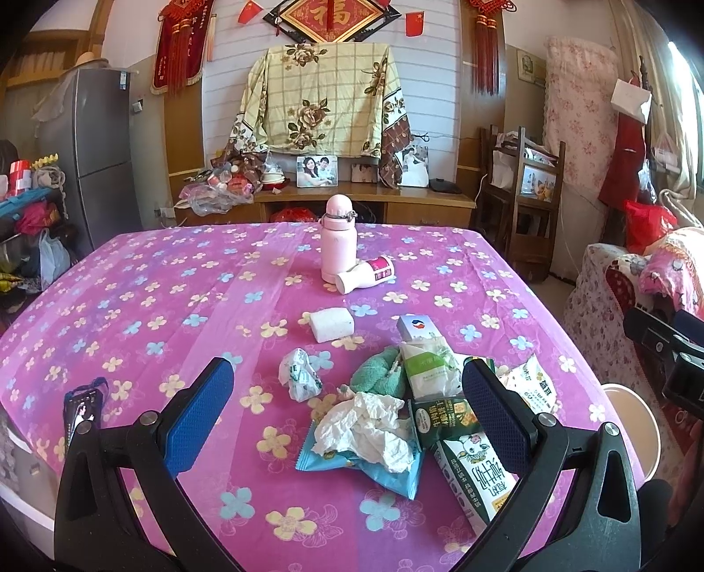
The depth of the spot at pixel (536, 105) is 51.1 inches.
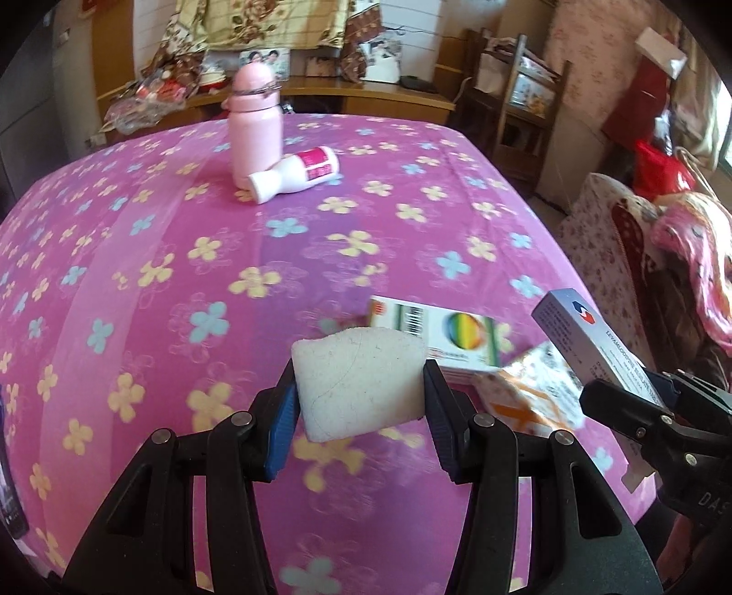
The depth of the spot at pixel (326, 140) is 18.0 inches.
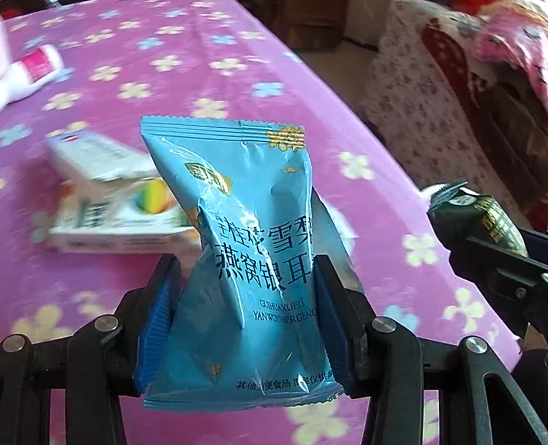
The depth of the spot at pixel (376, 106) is 40.0 inches.
